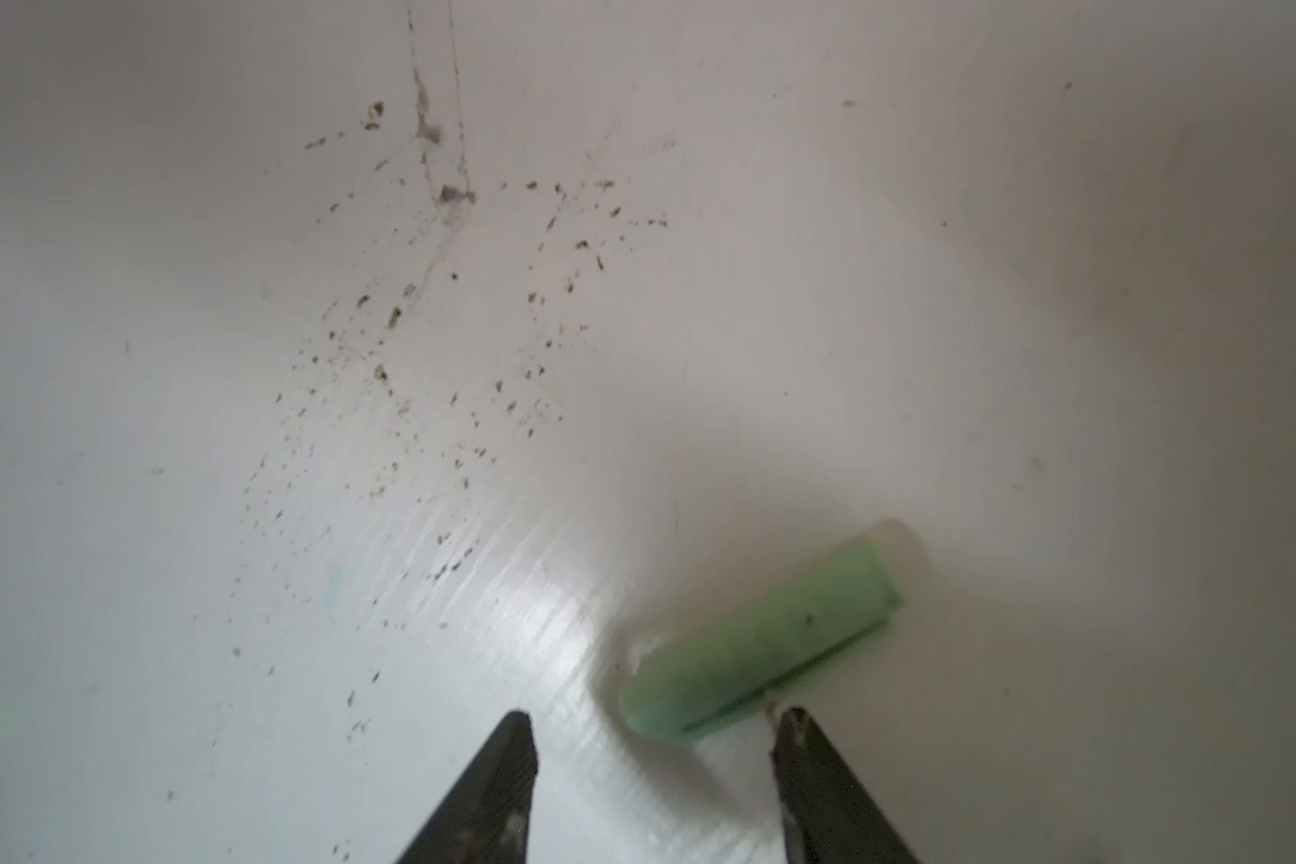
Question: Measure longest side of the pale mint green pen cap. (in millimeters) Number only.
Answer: 61

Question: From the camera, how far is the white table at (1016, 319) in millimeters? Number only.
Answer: 96

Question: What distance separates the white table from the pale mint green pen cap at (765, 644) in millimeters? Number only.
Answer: 75

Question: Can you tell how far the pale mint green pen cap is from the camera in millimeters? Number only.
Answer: 101

